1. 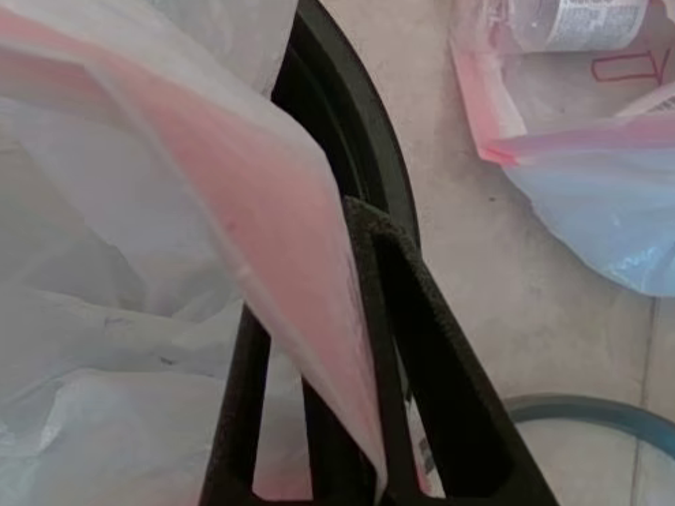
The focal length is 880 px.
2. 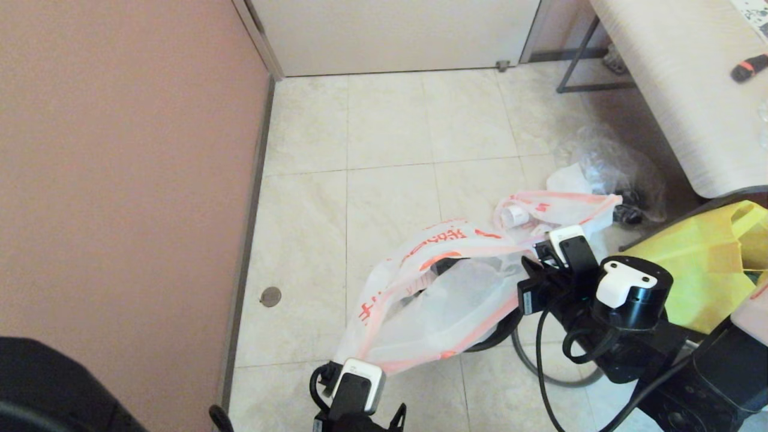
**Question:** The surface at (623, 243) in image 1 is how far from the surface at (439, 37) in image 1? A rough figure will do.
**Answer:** Around 16 centimeters.

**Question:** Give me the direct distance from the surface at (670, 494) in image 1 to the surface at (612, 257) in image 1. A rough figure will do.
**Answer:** They're about 15 centimeters apart.

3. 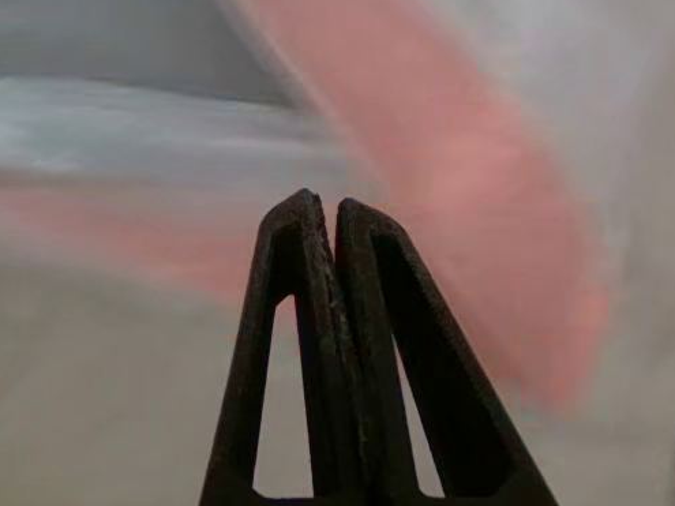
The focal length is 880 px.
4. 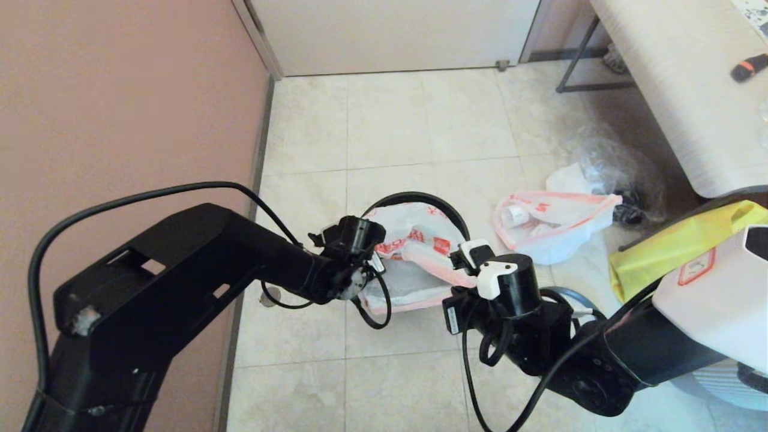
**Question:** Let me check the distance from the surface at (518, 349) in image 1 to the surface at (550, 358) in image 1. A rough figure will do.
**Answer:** Looks like 2 centimeters.

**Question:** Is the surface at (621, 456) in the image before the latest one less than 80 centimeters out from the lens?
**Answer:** Yes.

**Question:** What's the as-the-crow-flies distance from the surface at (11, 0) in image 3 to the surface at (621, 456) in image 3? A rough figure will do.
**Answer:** Somewhere around 39 centimeters.

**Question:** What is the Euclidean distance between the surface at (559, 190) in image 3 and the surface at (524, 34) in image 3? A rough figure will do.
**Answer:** I get 8 centimeters.

